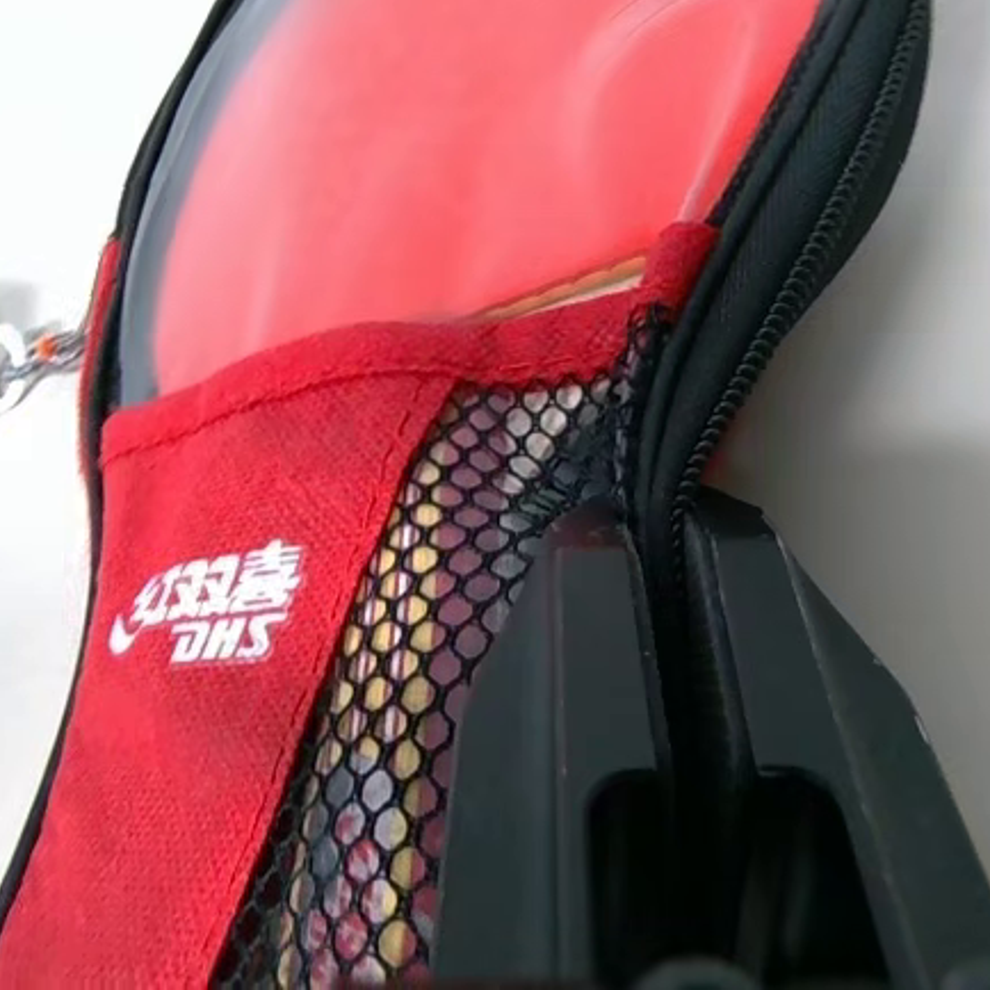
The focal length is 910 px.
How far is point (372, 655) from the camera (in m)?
0.101
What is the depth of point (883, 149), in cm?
9.0
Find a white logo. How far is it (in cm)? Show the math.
Location: (224, 603)
Edge pixels: (203, 560), (207, 660)
Apparent span = √((207 − 203)² + (660 − 560)²) = 100 px
True span ≈ 1.4 cm
Depth = focal length × true span / apparent span = 910 × 1.4 / 100 = 12.7 cm
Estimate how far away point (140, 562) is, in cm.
13.8
